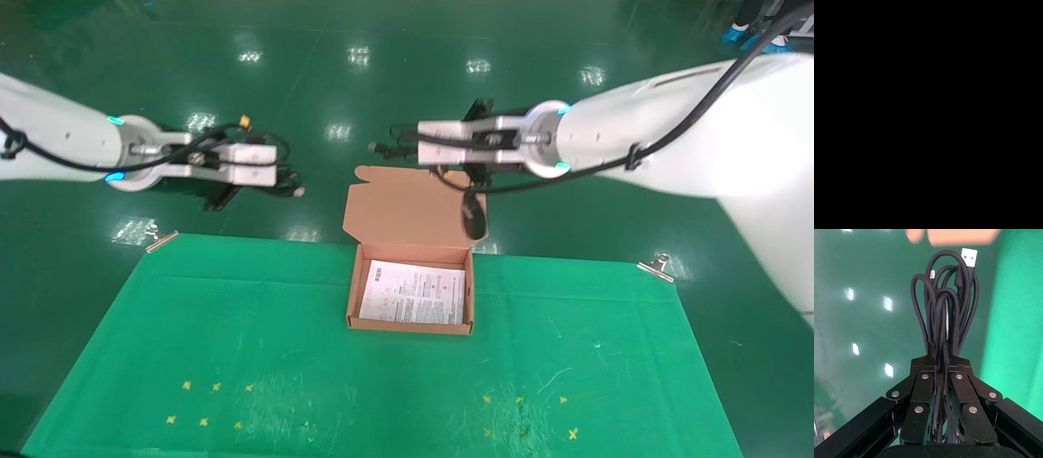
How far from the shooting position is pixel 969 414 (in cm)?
9.1

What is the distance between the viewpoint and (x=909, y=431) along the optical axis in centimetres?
8.2

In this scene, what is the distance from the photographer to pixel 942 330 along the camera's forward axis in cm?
15.8

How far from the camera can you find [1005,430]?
98 mm
